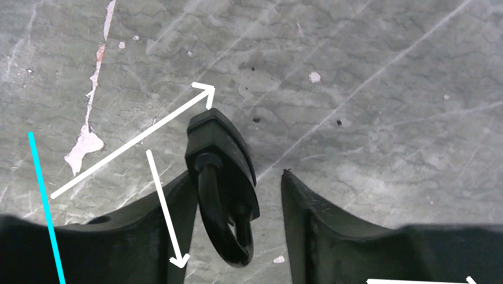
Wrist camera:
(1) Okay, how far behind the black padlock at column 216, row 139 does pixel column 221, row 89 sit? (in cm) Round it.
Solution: 3 cm
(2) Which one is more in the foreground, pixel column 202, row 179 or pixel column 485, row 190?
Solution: Pixel column 202, row 179
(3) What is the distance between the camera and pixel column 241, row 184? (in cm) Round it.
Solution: 13 cm
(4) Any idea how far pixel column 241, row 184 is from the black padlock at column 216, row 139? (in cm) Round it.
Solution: 3 cm
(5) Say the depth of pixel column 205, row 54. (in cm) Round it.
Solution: 14 cm
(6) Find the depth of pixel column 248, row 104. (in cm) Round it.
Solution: 16 cm
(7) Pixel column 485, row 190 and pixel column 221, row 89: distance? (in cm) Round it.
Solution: 24 cm
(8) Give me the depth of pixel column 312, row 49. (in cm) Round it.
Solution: 15 cm
